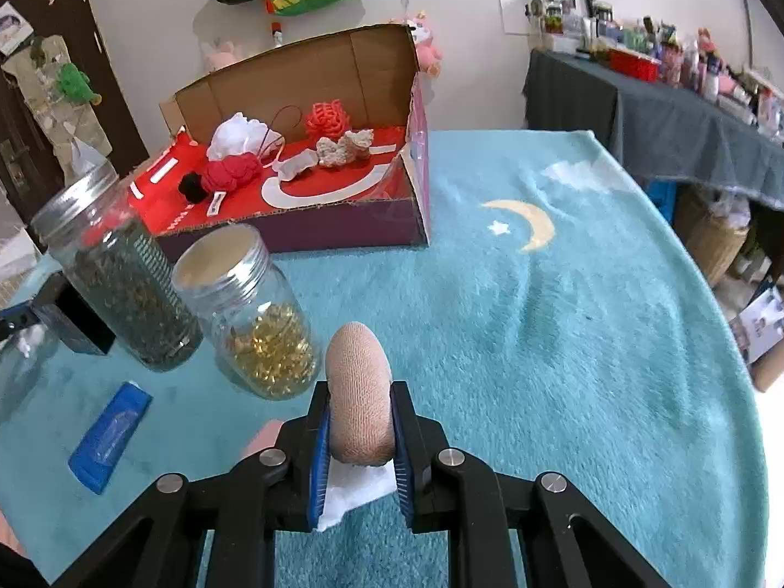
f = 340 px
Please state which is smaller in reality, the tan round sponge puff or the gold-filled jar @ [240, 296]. The tan round sponge puff.
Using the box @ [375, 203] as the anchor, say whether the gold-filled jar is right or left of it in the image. Left.
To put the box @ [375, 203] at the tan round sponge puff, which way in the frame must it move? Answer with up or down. Down.
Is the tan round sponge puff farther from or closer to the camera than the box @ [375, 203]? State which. Closer.
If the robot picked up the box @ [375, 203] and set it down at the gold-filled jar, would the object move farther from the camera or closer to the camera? Closer.
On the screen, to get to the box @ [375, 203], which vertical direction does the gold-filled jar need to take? Up.
